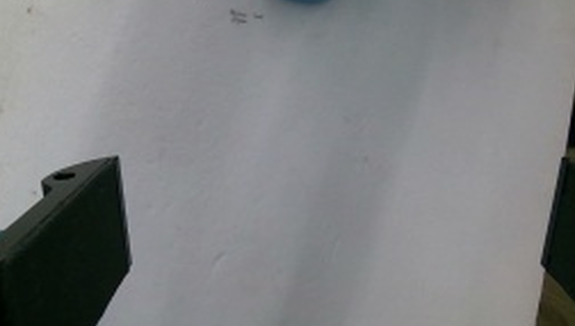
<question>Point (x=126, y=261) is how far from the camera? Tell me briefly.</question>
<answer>Roughly 4.3 inches from the viewpoint.</answer>
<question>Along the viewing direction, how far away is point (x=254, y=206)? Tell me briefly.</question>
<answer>The depth is 8.6 inches.</answer>
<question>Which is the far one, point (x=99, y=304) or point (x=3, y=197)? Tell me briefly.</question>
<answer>Point (x=3, y=197) is further.</answer>
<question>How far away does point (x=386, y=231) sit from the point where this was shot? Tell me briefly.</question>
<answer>Estimated at 8.5 inches.</answer>
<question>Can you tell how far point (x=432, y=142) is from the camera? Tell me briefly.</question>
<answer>Close to 8.8 inches.</answer>
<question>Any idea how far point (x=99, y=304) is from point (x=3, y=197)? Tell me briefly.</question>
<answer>Just about 6.2 inches.</answer>
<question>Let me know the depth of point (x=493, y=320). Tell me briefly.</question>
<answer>Somewhere near 8.3 inches.</answer>
